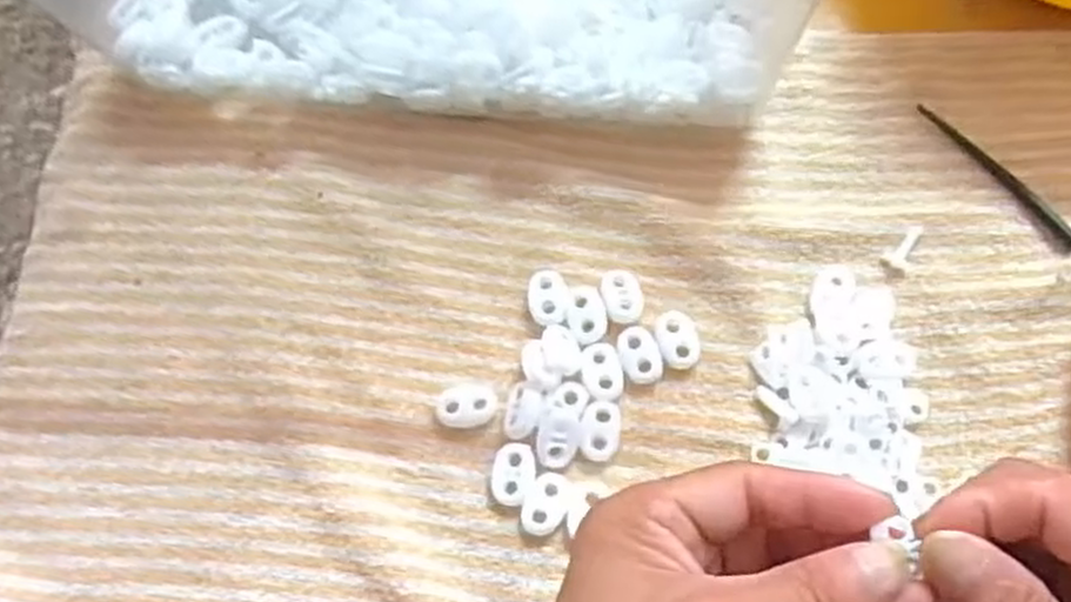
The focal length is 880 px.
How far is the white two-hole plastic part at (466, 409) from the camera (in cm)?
33.0
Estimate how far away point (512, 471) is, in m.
0.317
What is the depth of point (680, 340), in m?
0.335
